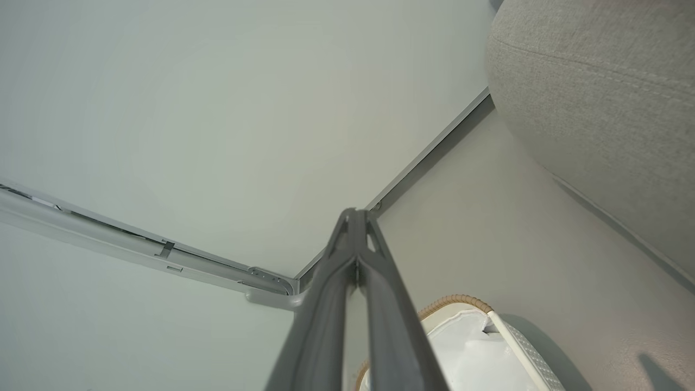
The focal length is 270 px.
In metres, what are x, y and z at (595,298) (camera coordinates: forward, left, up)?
(0.364, -0.354, -0.148)

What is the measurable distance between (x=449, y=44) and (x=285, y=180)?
48.4 centimetres

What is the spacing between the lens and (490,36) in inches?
12.22

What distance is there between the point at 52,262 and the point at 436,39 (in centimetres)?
91.6

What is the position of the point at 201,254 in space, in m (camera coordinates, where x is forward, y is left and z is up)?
(0.802, 0.445, -0.183)

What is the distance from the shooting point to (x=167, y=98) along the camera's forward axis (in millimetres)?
526

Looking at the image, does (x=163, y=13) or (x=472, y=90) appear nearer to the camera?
(x=163, y=13)

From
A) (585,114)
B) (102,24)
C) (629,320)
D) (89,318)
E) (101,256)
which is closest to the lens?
(585,114)

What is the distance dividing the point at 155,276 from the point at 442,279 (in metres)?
0.675

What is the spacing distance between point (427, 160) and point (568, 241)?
0.424 metres

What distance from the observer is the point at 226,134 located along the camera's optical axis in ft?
1.951

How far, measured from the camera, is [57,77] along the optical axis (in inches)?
18.34

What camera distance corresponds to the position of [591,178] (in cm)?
25.2

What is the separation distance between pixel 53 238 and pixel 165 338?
0.327m

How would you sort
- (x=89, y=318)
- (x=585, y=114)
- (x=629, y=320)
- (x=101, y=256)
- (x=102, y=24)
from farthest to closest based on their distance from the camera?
(x=101, y=256), (x=89, y=318), (x=102, y=24), (x=629, y=320), (x=585, y=114)

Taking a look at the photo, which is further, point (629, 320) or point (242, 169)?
point (242, 169)

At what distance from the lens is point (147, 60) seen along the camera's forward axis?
0.481 m

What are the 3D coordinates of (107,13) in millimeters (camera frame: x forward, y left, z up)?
(426, 409, 309)

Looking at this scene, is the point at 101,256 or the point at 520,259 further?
the point at 101,256

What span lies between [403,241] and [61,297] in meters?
0.753

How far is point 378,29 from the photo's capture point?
20.12 inches

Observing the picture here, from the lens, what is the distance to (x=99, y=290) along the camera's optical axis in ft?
1.774

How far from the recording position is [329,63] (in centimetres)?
53.7
